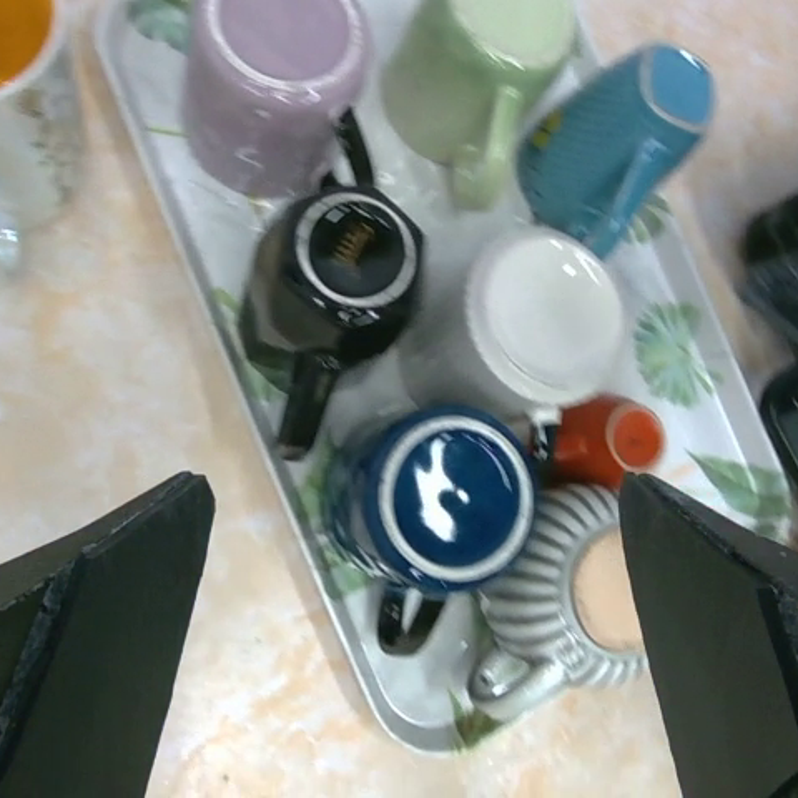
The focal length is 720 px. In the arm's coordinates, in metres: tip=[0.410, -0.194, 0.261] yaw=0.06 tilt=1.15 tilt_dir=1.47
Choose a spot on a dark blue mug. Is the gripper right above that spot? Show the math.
Dark blue mug: at (434, 499)
Where the gripper would land: (259, 546)
Offset right in the picture ~ 0.061 m
Offset up in the picture ~ 0.017 m
Picture right, in the arm's axes = (cos(yaw), sin(yaw)) = (cos(0.06), sin(0.06)) = (0.998, 0.060)
Picture up, in the arm's axes = (-sin(yaw), cos(yaw)) = (-0.060, 0.998)
Move = offset right * picture right + offset up * picture up = 0.061 * (0.998, 0.060) + 0.017 * (-0.060, 0.998) = (0.060, 0.021) m
New position = tip + move = (0.410, -0.194) + (0.060, 0.021) = (0.470, -0.173) m
Length of the move = sqrt(0.060**2 + 0.021**2) = 0.064 m
Lined up (within 0.02 m)? 0.064 >= 0.02, so no
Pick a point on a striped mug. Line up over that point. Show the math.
Striped mug: at (567, 591)
Where the gripper would land: (259, 546)
Offset right in the picture ~ 0.132 m
Offset up in the picture ~ -0.022 m
Picture right, in the arm's axes = (cos(yaw), sin(yaw)) = (cos(0.06), sin(0.06)) = (0.998, 0.060)
Picture up, in the arm's axes = (-sin(yaw), cos(yaw)) = (-0.060, 0.998)
Move = offset right * picture right + offset up * picture up = 0.132 * (0.998, 0.060) + (-0.022) * (-0.060, 0.998) = (0.133, -0.014) m
New position = tip + move = (0.410, -0.194) + (0.133, -0.014) = (0.543, -0.208) m
Length of the move = sqrt(0.133**2 + (-0.014)**2) = 0.134 m
Lined up before moving (within 0.02 m)? 0.134 >= 0.02, so no
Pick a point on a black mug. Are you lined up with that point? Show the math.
Black mug: at (334, 275)
Where the gripper would land: (259, 546)
Offset right in the picture ~ 0.008 m
Offset up in the picture ~ 0.100 m
Picture right, in the arm's axes = (cos(yaw), sin(yaw)) = (cos(0.06), sin(0.06)) = (0.998, 0.060)
Picture up, in the arm's axes = (-sin(yaw), cos(yaw)) = (-0.060, 0.998)
Move = offset right * picture right + offset up * picture up = 0.008 * (0.998, 0.060) + 0.100 * (-0.060, 0.998) = (0.002, 0.100) m
New position = tip + move = (0.410, -0.194) + (0.002, 0.100) = (0.412, -0.094) m
Length of the move = sqrt(0.002**2 + 0.100**2) = 0.100 m
Lined up (within 0.02 m)? 0.100 >= 0.02, so no
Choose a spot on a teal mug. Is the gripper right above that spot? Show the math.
Teal mug: at (619, 123)
Where the gripper would land: (259, 546)
Offset right in the picture ~ 0.163 m
Offset up in the picture ~ 0.219 m
Picture right, in the arm's axes = (cos(yaw), sin(yaw)) = (cos(0.06), sin(0.06)) = (0.998, 0.060)
Picture up, in the arm's axes = (-sin(yaw), cos(yaw)) = (-0.060, 0.998)
Move = offset right * picture right + offset up * picture up = 0.163 * (0.998, 0.060) + 0.219 * (-0.060, 0.998) = (0.150, 0.228) m
New position = tip + move = (0.410, -0.194) + (0.150, 0.228) = (0.560, 0.034) m
Length of the move = sqrt(0.150**2 + 0.228**2) = 0.273 m
Lined up (within 0.02 m)? 0.273 >= 0.02, so no
